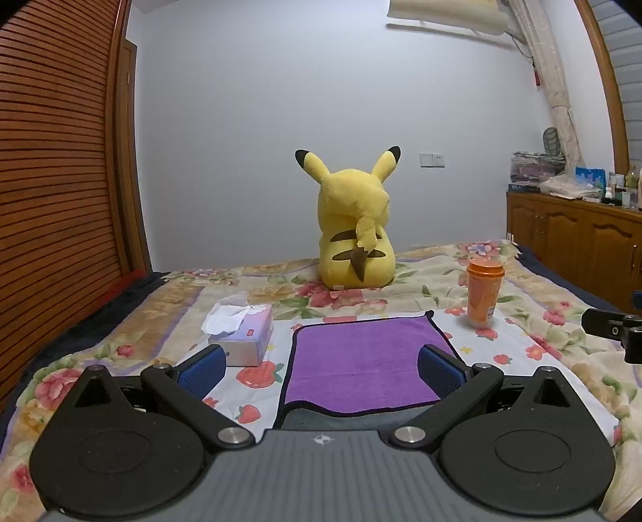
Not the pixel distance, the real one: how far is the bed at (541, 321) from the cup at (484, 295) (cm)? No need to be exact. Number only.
20
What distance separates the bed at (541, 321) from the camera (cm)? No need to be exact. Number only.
55
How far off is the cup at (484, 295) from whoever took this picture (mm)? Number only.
519
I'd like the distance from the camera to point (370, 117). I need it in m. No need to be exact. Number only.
1.61
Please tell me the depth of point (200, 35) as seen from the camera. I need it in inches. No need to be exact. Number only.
54
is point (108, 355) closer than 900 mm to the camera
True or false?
True.
